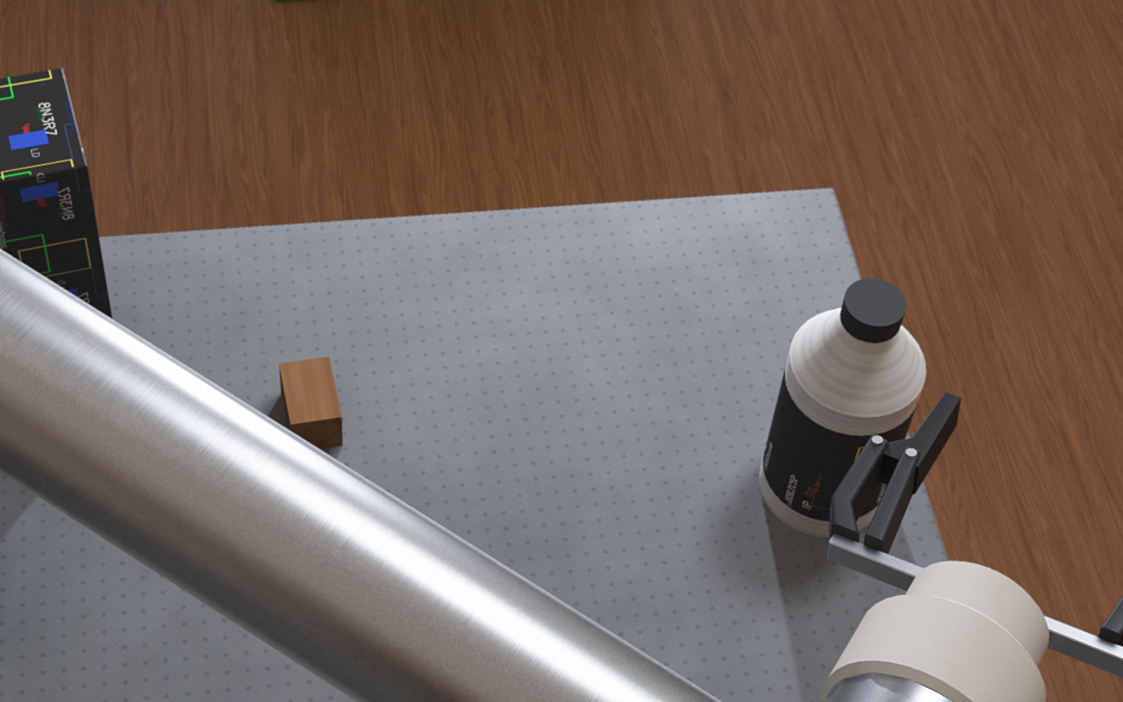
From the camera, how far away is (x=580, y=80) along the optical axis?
8.526 ft

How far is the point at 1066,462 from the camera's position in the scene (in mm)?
2282

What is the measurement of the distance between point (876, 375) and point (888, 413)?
2.2cm

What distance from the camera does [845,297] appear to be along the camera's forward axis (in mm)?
997

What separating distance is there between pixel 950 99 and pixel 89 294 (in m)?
1.755

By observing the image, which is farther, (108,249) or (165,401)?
(108,249)

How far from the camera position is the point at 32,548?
1.061m

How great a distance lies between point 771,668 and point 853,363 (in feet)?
0.536

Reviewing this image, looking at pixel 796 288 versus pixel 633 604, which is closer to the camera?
pixel 633 604

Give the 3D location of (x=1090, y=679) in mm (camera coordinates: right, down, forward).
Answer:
(541, 335, 2114)

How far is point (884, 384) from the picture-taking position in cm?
101.0

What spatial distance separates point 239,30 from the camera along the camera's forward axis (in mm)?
2613

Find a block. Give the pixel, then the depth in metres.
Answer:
(311, 402), 1.097 metres

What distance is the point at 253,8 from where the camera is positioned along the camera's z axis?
8.660 feet

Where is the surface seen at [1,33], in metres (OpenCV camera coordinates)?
(-0.698, -0.395, 2.581)

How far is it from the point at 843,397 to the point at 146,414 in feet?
1.328

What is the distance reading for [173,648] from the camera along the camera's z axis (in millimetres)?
1030
